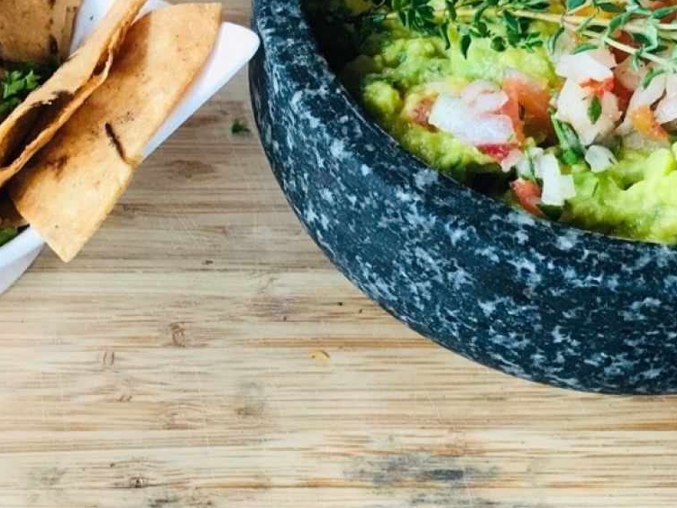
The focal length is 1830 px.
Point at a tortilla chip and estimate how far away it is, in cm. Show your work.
Location: (114, 126)
Opposite edges: (40, 230), (201, 4)
Apparent span = √((201 − 40)² + (230 − 4)²) = 277 px
Physical span ≈ 7.6 cm
Distance = focal length × physical span ÷ apparent span = 1830 × 7.6 ÷ 277 = 50.2 cm
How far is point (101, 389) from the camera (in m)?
0.517
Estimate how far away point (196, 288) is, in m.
0.538
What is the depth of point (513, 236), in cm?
45.1
